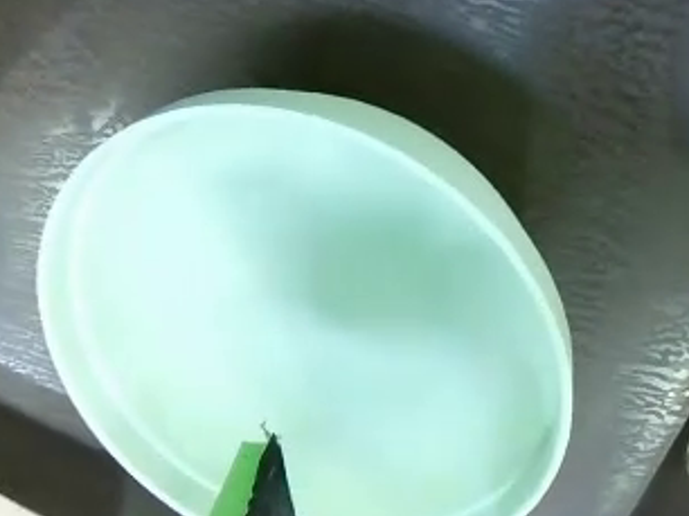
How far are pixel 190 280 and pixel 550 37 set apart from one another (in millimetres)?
93

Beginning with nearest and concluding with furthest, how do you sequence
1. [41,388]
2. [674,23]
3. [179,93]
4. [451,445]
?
[674,23] → [451,445] → [179,93] → [41,388]

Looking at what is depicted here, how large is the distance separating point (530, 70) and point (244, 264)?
74mm

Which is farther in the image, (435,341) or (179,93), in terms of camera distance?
(179,93)

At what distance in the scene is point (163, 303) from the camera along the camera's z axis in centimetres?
18.0

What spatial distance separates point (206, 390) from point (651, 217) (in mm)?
111

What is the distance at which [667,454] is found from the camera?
0.21 metres

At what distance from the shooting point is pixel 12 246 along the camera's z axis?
246 mm

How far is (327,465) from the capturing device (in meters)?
0.19

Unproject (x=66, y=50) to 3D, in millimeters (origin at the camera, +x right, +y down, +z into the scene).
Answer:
(-75, -53, 203)

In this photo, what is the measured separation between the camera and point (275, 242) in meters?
0.17

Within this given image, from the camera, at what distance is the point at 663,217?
0.17 m

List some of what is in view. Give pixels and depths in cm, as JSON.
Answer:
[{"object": "mint green bowl", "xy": [302, 325], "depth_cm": 18.0}]

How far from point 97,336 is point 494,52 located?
0.354 feet

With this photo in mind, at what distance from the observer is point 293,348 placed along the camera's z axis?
0.18m

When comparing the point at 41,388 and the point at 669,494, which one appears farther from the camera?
the point at 41,388

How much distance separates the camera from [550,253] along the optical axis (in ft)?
0.61

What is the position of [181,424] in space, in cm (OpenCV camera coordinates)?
(-4.0, 4.0, 19.2)
